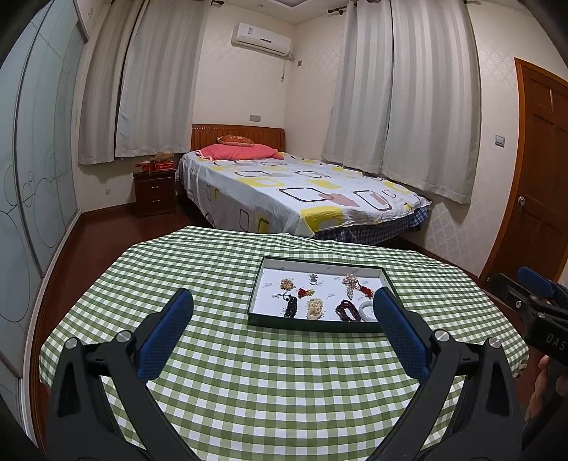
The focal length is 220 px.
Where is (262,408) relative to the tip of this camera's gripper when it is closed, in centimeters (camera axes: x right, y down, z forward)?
(-3.1, 22.2, 10.4)

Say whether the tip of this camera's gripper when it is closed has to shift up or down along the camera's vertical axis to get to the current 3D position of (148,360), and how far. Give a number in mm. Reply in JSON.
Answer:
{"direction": "down", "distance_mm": 17}

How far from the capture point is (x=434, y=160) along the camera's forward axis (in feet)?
4.645

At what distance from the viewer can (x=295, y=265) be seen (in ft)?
1.852

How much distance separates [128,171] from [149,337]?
2.617 meters

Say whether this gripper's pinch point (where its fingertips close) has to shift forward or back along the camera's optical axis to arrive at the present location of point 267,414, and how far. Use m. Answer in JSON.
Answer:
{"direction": "forward", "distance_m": 0.094}

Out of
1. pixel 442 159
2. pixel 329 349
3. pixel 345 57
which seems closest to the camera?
pixel 329 349

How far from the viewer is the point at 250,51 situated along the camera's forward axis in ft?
7.225

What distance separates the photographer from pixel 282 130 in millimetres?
2979

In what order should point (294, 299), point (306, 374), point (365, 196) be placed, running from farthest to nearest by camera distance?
point (365, 196) > point (294, 299) > point (306, 374)

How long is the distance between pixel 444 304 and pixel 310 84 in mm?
2908

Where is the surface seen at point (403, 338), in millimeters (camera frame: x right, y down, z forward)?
(53, 48, 77)

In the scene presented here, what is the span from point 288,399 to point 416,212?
1632 millimetres

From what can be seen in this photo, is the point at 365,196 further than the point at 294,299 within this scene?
Yes

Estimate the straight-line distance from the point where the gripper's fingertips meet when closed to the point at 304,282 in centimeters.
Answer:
41.4

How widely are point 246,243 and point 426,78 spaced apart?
194.2 cm

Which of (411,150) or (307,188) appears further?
(411,150)

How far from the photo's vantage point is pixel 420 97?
52.97 inches

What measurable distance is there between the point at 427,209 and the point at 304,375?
6.002ft

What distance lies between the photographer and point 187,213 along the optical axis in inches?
86.38

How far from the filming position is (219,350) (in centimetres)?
32.4

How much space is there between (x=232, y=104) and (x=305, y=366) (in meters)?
2.903

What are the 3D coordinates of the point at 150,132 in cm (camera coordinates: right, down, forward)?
(-146.3, -106.6, 190.2)

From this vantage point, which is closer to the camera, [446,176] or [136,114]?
[446,176]

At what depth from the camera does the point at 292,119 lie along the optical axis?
284.3 cm

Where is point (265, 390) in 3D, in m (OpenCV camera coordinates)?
(-0.027, 0.244, 0.264)

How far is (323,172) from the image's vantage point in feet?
6.015
